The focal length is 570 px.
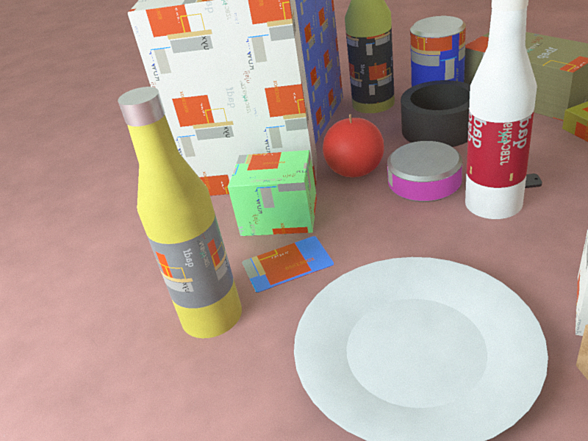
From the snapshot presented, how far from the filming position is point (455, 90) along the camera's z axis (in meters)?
0.765

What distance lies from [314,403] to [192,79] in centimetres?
37.3

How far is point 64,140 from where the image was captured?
914 millimetres

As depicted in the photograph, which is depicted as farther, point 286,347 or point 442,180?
point 442,180

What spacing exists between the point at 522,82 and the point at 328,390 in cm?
32.4

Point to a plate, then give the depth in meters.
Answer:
(420, 352), 0.475 meters

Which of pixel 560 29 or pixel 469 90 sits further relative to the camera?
pixel 560 29

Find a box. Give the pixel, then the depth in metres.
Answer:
(273,193), 0.602 metres

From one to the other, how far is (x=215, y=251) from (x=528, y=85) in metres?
0.322

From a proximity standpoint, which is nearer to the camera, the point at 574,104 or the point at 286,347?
the point at 286,347

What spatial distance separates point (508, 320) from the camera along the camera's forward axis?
47.8 centimetres

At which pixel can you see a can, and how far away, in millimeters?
[425, 171], 631 millimeters

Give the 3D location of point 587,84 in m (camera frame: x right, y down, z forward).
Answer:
(0.380, -0.176, 0.735)

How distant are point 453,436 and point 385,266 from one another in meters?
0.184

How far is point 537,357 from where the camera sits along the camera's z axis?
44.1cm

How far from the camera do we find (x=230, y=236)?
2.122 ft

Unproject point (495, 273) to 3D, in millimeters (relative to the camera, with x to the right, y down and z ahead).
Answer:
(192, 50, 541)

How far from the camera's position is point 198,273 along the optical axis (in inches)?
18.94

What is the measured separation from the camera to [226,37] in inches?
23.37

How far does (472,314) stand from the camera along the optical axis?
49.6 cm
